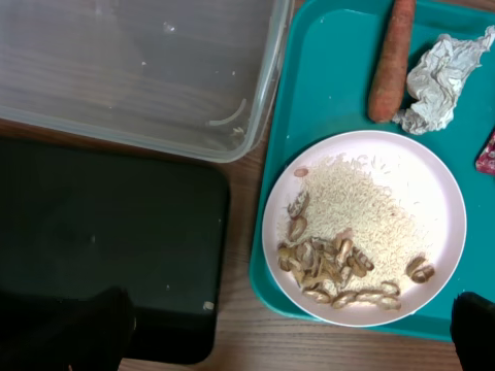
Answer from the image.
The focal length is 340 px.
State the lateral offset of the carrot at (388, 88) with respect to the gripper tips. Answer: Right 0.078 m.
Is the gripper going to be short of the carrot even after moving 0.4 m in the direction it points? Reply YES or NO. Answer: NO.
How far above or below the gripper's pointing line is the carrot in the wrist camera image? Answer: Up 0.024 m.
